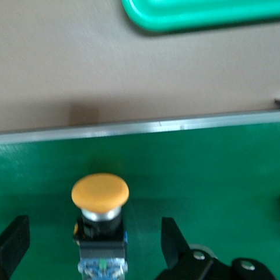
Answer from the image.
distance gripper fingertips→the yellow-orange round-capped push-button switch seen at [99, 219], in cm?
1.1
